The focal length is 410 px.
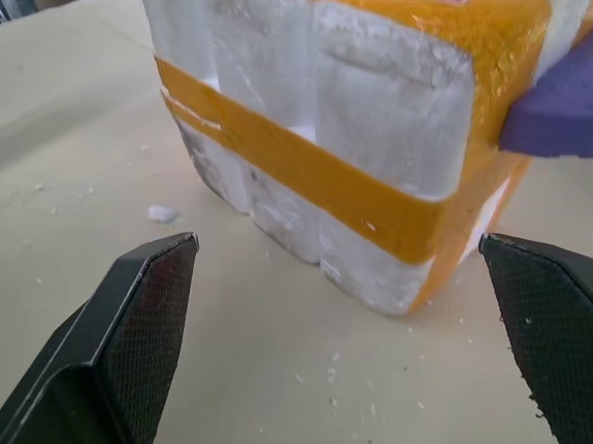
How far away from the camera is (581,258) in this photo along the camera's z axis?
7.7cm

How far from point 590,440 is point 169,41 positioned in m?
0.287

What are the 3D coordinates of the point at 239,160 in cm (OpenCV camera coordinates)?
(-4.0, -4.4, 29.1)

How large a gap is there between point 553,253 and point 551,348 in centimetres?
1.8

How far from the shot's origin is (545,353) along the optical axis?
3.05 inches

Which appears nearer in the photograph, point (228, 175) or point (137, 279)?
point (137, 279)

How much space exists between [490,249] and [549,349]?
3.0 cm

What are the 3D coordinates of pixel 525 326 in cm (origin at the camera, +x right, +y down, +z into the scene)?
(4.7, 2.1, 8.5)

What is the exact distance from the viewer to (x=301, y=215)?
0.899 feet

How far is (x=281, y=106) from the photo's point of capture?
218 millimetres

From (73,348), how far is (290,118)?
0.180 m

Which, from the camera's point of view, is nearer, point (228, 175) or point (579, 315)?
point (579, 315)

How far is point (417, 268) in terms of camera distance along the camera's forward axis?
218mm

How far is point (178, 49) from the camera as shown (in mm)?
265

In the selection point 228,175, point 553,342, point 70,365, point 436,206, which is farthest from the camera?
point 228,175

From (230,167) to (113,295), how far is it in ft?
0.820

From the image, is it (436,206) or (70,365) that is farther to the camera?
(436,206)

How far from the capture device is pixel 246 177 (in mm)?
300

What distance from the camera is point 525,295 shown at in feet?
0.279

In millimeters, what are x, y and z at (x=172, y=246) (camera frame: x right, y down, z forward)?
(-26, 5, 84)

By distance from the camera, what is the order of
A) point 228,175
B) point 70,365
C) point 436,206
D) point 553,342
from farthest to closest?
point 228,175
point 436,206
point 553,342
point 70,365

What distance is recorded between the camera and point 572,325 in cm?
7.0

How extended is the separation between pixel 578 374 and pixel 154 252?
77 mm
